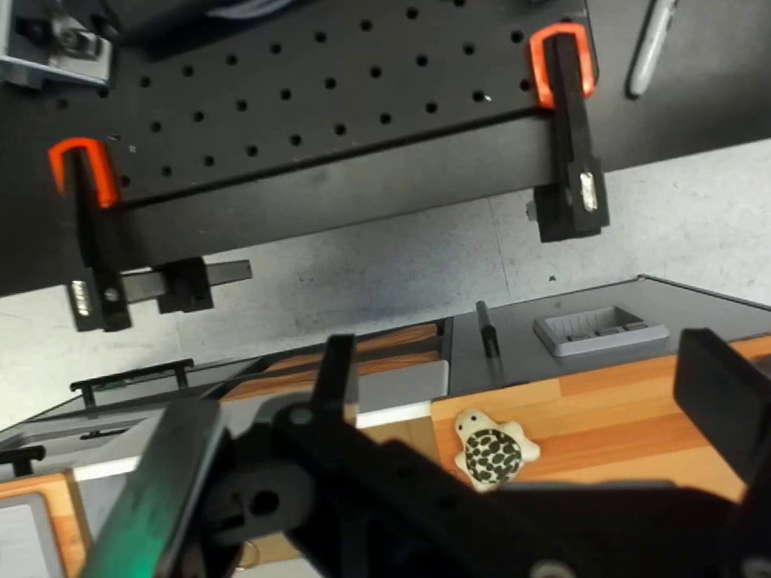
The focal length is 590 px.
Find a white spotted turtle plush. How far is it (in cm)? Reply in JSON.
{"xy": [497, 446], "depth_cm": 46.8}
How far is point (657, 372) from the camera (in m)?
0.47
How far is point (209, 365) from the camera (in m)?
1.10
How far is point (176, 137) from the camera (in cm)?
34.5
